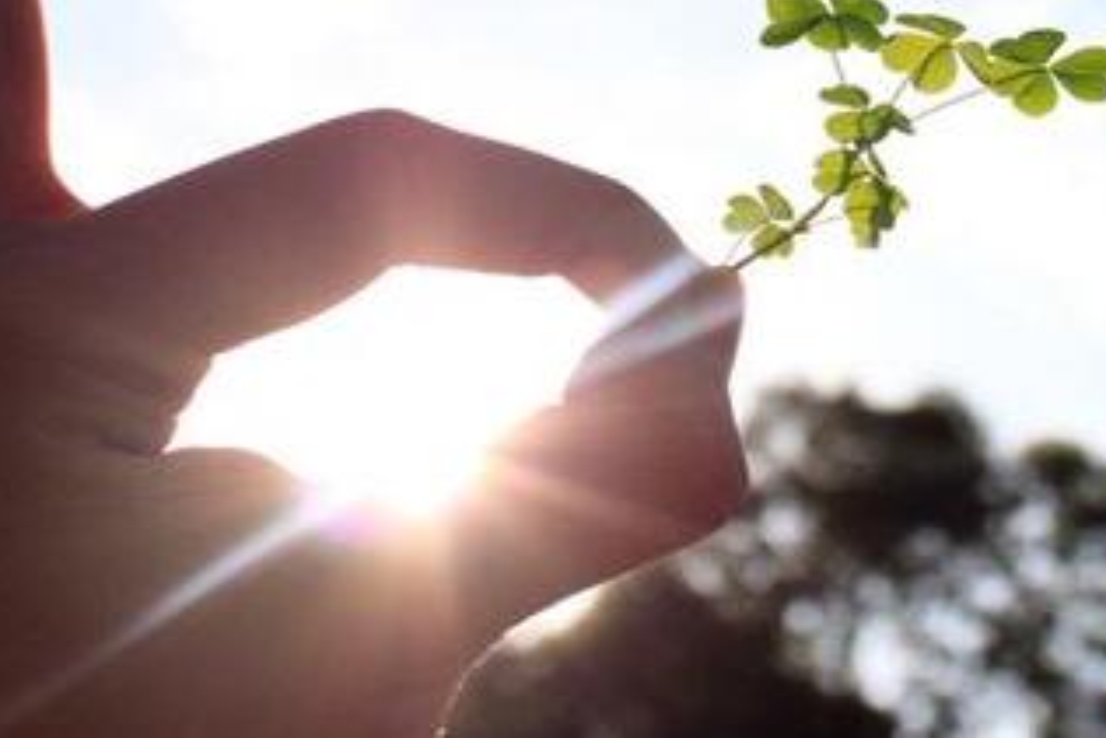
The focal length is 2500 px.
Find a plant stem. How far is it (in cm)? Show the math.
Position in the image: (855, 159)
Endpoints: (726, 264), (1034, 68)
Span in the image = √((1034 − 726)² + (264 − 68)²) = 365 px
Physical span ≈ 3.7 cm
Distance from the camera = focal length × physical span / span in the image = 2500 × 3.7 / 365 = 25.3 cm
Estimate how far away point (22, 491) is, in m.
0.196
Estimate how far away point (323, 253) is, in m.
0.201
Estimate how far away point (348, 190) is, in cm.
20.0
